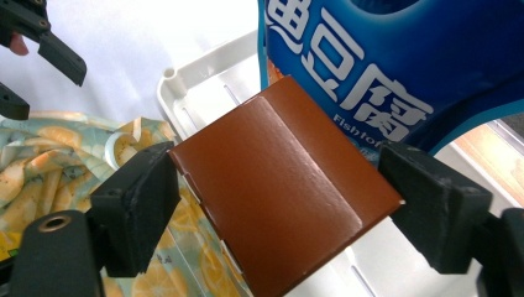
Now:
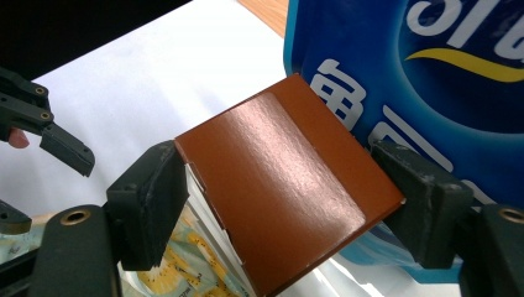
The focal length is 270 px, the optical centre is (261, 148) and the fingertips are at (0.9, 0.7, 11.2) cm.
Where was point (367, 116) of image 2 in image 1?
[311, 21]
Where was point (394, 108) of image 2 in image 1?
[329, 9]
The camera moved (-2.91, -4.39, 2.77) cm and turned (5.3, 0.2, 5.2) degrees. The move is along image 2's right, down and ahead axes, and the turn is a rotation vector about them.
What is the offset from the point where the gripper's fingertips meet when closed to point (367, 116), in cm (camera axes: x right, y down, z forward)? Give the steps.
Same point in image 1: (311, 21)
Lens distortion: small
Without the rotation = (311, 21) rotated by (-5.3, -0.2, -5.2) degrees = (298, 47)
Disparity in x = 298 - 367 = -69 px
Pixels from centre = 298 - 261 = 37 px
Depth = (focal length * move right - pixels from centre * move ahead) / disparity = (270 * (-2.91) - 37 * 2.77) / (-69) = (-785.7 - 102.49) / (-69) = -888.19 / (-69) = 12.9 cm
Right of the camera = (x - centre x) * depth / focal length = (367 - 261) * 12.9 / 270 = 5.1 cm
Down from the camera = (y - centre y) * depth / focal length = (116 - 148) * 12.9 / 270 = -1.5 cm
From the fingertips = (right, down, depth) - fingertips = (5.1, -1.5, 12.9) - (0.9, 0.7, 11.2) = (4.2, -2.2, 1.7) cm
Between the fingers? no
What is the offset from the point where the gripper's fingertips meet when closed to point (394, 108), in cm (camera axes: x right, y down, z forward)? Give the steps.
Same point in image 1: (329, 9)
Lens distortion: small
Without the rotation = (329, 9) rotated by (-5.3, -0.2, -5.2) degrees = (314, 34)
Disparity in x = 314 - 394 = -80 px
Pixels from centre = 314 - 261 = 53 px
Depth = (focal length * move right - pixels from centre * move ahead) / disparity = (270 * (-2.91) - 53 * 2.77) / (-80) = (-785.7 - 146.81) / (-80) = -932.51 / (-80) = 11.7 cm
Right of the camera = (x - centre x) * depth / focal length = (394 - 261) * 11.7 / 270 = 5.8 cm
Down from the camera = (y - centre y) * depth / focal length = (108 - 148) * 11.7 / 270 = -1.7 cm
From the fingertips = (right, down, depth) - fingertips = (5.8, -1.7, 11.7) - (0.9, 0.7, 11.2) = (4.9, -2.4, 0.5) cm
Between the fingers? no
